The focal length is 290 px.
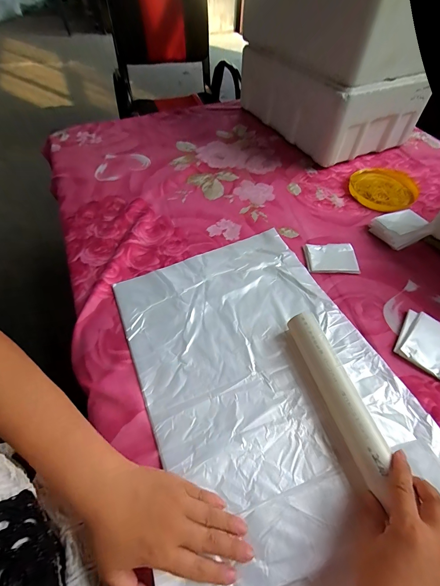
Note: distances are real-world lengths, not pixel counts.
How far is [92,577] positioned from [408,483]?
306 millimetres

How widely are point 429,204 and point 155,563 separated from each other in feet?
2.342

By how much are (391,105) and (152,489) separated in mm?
754

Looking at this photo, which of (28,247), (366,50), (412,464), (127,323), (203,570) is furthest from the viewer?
(28,247)

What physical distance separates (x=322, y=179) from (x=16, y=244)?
1.591 m

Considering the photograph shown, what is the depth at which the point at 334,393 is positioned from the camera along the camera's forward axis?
328mm

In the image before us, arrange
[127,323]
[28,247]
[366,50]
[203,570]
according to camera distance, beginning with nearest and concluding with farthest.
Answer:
1. [203,570]
2. [127,323]
3. [366,50]
4. [28,247]

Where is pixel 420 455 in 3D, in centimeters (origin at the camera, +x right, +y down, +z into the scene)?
(21.4, 17.5, 30.7)

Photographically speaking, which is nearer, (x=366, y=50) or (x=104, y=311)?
(x=104, y=311)

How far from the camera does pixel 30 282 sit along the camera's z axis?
1.641 meters

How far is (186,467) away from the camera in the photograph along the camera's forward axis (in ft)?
1.021

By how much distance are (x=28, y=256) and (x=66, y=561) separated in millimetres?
1650

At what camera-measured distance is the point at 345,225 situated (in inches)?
21.36

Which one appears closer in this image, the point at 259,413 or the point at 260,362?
the point at 259,413

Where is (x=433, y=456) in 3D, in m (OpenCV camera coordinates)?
(0.227, 0.173, 0.304)

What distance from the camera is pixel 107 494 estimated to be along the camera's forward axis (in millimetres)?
256

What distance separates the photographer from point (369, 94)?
1.722ft

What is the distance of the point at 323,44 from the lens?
64.0 cm

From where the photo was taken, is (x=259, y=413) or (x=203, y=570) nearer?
(x=203, y=570)

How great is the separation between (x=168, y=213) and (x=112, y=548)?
0.494 m

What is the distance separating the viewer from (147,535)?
0.252 meters

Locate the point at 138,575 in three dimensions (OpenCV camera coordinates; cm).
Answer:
(-7.3, 25.4, 25.8)

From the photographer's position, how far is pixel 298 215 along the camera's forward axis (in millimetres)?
563
